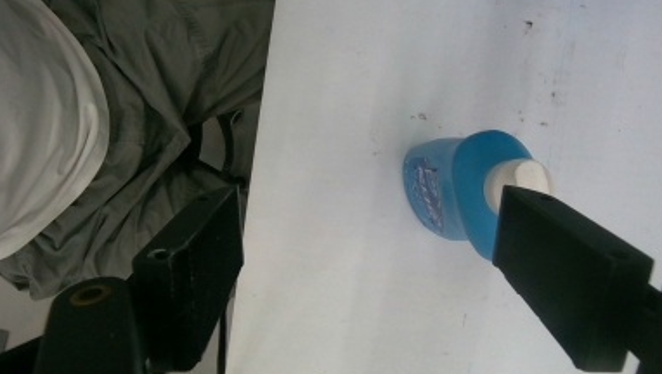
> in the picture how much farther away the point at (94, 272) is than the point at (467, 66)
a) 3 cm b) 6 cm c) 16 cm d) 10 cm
d) 10 cm
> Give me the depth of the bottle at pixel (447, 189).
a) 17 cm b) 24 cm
b) 24 cm
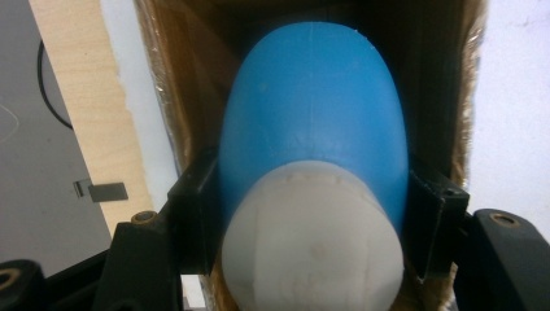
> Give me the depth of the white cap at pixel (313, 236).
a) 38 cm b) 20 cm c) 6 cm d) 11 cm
c) 6 cm
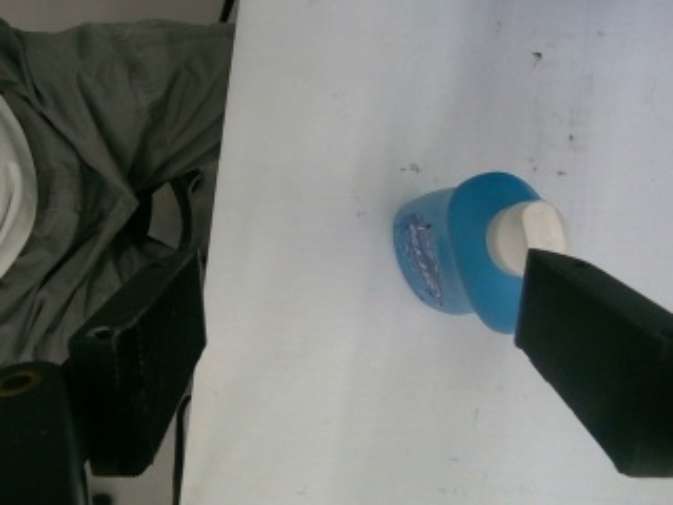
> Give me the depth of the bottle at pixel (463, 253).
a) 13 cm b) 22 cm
b) 22 cm
